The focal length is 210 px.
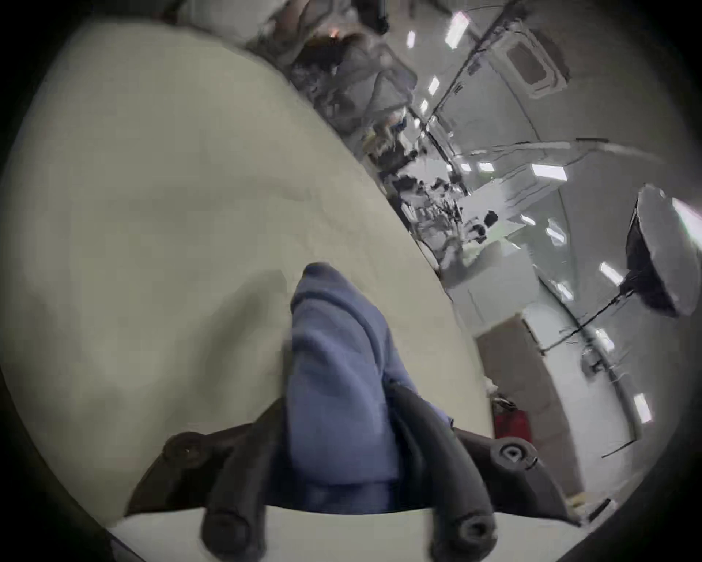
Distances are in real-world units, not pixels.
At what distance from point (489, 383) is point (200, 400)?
3.848 ft

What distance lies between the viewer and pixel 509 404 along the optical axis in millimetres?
630

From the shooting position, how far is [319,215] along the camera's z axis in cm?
26.8

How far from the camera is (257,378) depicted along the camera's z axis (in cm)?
10.5

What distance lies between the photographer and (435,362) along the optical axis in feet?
1.197

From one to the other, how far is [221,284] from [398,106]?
1.259 m

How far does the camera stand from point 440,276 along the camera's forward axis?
296.7 centimetres

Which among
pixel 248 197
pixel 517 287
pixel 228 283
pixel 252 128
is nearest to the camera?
pixel 228 283

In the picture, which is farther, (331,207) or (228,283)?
(331,207)

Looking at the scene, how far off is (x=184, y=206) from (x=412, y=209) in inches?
158.79

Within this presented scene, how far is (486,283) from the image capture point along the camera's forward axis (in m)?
2.859

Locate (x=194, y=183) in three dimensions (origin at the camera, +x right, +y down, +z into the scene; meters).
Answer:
(-0.121, -0.076, 0.119)

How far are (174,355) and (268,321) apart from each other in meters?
0.067

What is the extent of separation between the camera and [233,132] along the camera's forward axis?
7.36 inches

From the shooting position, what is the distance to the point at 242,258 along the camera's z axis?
137 millimetres

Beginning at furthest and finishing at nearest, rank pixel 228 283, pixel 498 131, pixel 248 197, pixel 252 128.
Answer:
pixel 498 131, pixel 252 128, pixel 248 197, pixel 228 283

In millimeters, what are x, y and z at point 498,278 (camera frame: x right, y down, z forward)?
(2311, -52, 2763)

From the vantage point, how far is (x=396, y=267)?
1.493 feet

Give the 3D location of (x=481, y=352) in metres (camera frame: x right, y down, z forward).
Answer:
(0.791, 0.431, 1.060)

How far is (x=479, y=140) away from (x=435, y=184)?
4883 millimetres

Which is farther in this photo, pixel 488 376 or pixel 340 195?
pixel 488 376

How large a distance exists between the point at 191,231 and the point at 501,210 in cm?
667.9

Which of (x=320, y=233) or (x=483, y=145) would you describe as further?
(x=483, y=145)
